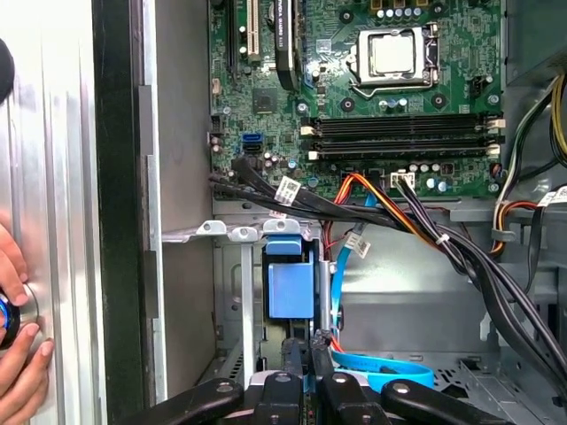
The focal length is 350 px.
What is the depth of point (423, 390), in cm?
10.6
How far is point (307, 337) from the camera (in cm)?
17.1
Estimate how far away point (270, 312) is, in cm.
16.8
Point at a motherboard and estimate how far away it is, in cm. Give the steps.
Pixel: (378, 88)
Opposite edges: (211, 99), (500, 99)
Size in the image = 500 - 211 = 289 px
Real size: about 24.4 cm
Distance from the camera = focal length * real size / size in the image = 350 * 24.4 / 289 = 29.6 cm
